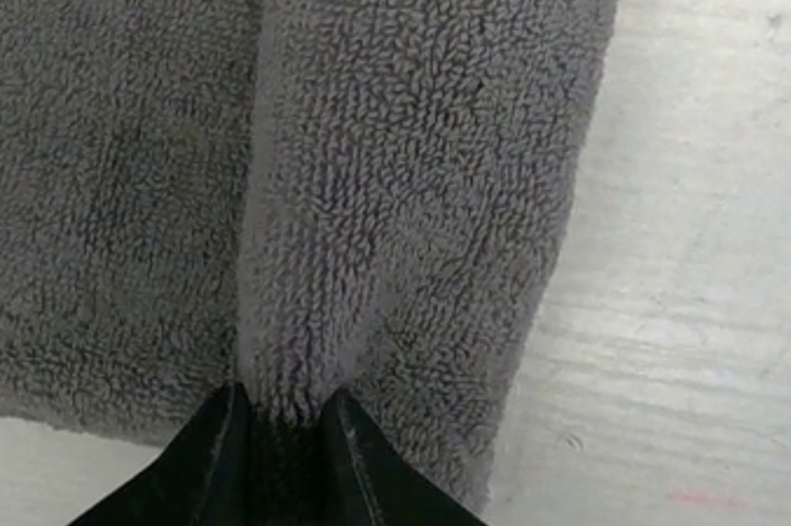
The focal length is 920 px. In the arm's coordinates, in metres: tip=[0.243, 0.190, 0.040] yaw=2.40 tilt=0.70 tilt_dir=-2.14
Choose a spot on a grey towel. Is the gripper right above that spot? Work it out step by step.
Grey towel: pixel (73, 75)
Going straight down, the gripper lands at: (283, 410)
Gap right in the image ~ -0.040 m
Gap up in the image ~ 0.054 m
Image right, in the arm's axes = (cos(yaw), sin(yaw)) = (cos(2.40), sin(2.40)) = (-0.737, 0.675)
Image up, in the arm's axes = (-sin(yaw), cos(yaw)) = (-0.675, -0.737)
Move = gap right * image right + gap up * image up = -0.040 * (-0.737, 0.675) + 0.054 * (-0.675, -0.737) = (-0.007, -0.067) m
Target = tip + move = (0.243, 0.190) + (-0.007, -0.067) = (0.236, 0.123) m
Distance to move = sqrt((-0.007)**2 + (-0.067)**2) = 0.067 m
Lined up (within 0.02 m)? 0.067 >= 0.02, so no
